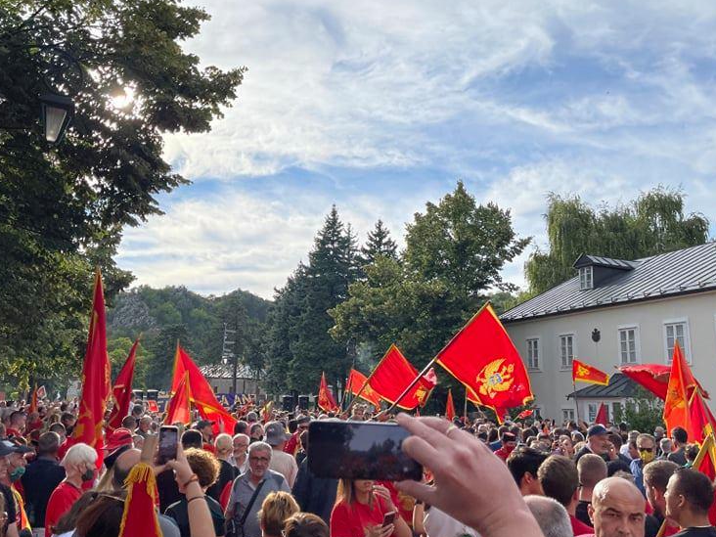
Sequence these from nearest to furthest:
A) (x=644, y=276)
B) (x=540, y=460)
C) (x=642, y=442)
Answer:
1. (x=540, y=460)
2. (x=642, y=442)
3. (x=644, y=276)

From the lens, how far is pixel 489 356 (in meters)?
8.97

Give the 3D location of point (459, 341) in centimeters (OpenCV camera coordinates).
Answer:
(121, 88, 889)

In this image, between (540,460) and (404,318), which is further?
(404,318)

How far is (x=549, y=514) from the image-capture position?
3.68 m

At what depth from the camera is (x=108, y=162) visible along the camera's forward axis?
15.4 metres

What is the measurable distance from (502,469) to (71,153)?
1573 centimetres

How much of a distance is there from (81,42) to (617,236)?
3672 centimetres

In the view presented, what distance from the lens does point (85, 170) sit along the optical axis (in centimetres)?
1563

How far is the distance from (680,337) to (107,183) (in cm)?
2461

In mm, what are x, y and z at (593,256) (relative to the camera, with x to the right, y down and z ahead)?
(12101, -631, 38152)

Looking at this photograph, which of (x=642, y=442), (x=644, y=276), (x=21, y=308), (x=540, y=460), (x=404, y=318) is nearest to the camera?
(x=540, y=460)

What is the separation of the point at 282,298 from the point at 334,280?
537cm

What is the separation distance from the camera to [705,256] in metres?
33.0

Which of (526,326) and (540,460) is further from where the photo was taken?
(526,326)

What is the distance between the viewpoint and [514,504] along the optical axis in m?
1.28

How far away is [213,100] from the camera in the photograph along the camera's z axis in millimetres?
15518

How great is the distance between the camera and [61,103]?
9970mm

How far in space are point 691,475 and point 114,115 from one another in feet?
43.4

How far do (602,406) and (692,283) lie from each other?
11657 mm

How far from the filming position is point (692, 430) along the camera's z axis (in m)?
11.9

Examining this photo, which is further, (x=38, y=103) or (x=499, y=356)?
(x=38, y=103)

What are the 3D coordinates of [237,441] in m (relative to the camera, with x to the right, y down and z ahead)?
(-1.63, 2.33, 9.84)
